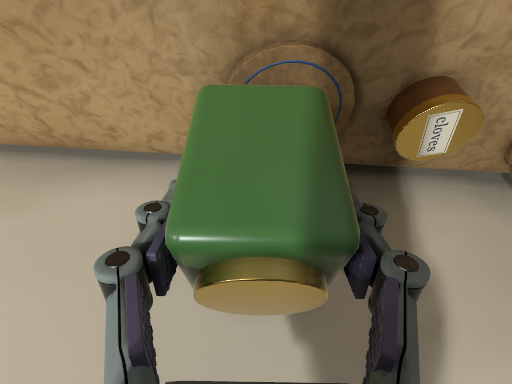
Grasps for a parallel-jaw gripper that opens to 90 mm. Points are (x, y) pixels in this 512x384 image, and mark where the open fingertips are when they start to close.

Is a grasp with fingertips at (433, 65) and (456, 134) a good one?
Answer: Yes

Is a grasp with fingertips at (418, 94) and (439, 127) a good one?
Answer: No

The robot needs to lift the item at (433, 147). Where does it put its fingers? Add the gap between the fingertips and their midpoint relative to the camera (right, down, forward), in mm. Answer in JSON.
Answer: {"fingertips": [[375, 139], [486, 81]], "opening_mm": 75, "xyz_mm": [125, -58, 200]}

